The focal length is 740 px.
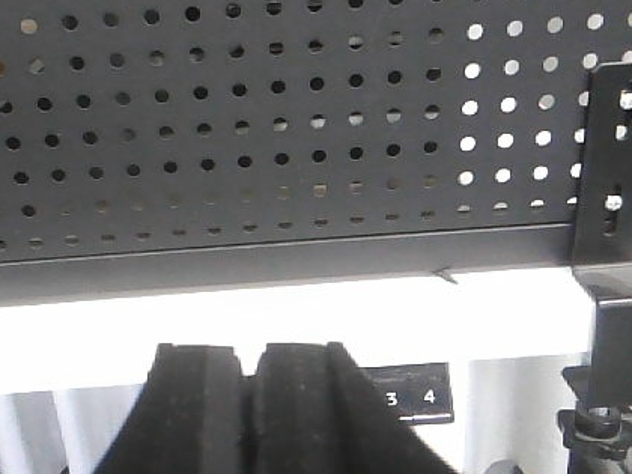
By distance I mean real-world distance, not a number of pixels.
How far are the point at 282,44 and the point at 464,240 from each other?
12.3 centimetres

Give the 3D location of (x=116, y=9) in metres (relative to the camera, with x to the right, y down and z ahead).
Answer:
(-0.077, -0.088, 0.281)

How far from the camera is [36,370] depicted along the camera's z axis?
0.33 m

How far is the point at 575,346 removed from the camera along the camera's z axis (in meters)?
0.34

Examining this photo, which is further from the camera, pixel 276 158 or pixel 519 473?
pixel 519 473

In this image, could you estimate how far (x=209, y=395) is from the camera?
9.6cm

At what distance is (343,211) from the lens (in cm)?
33.2

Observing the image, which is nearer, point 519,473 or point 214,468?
point 214,468

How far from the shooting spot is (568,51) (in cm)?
30.9

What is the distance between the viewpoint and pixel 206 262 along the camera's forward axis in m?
0.34

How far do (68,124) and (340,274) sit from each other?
139 millimetres

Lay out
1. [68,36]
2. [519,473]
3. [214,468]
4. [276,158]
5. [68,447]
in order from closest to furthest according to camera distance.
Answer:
[214,468] → [68,36] → [276,158] → [68,447] → [519,473]

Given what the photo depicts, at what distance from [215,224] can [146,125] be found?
2.15 inches

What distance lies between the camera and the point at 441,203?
1.100 ft

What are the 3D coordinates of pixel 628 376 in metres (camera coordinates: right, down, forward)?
(0.135, 0.060, 0.345)

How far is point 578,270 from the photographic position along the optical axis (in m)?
0.35

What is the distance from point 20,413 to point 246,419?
125.1cm

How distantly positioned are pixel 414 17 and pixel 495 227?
105mm

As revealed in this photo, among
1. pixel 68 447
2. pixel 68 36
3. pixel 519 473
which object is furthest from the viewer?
pixel 519 473

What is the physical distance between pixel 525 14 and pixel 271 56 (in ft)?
0.33

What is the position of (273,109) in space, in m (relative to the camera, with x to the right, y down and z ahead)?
(-0.018, -0.053, 0.306)

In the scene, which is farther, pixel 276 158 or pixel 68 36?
pixel 276 158

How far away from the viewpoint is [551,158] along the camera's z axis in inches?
13.02
